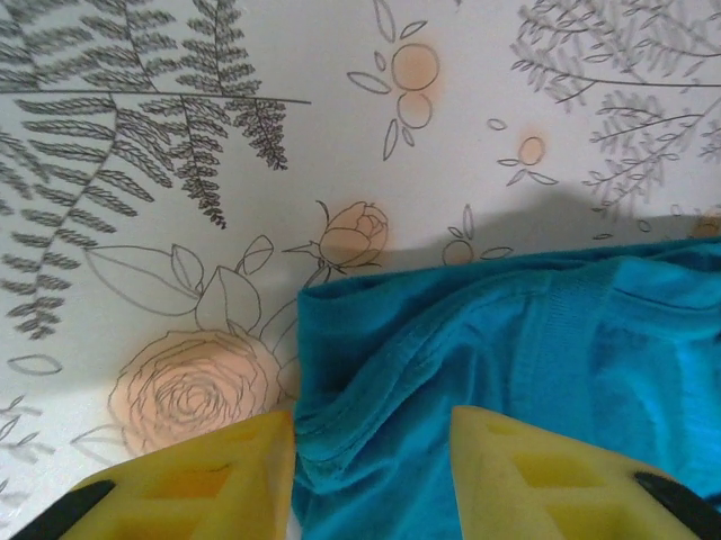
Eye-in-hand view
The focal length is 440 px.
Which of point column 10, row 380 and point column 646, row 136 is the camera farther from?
point column 646, row 136
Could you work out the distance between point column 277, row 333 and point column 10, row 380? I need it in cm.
5.8
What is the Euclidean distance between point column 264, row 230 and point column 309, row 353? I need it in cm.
3.3
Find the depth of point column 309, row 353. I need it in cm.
11.2
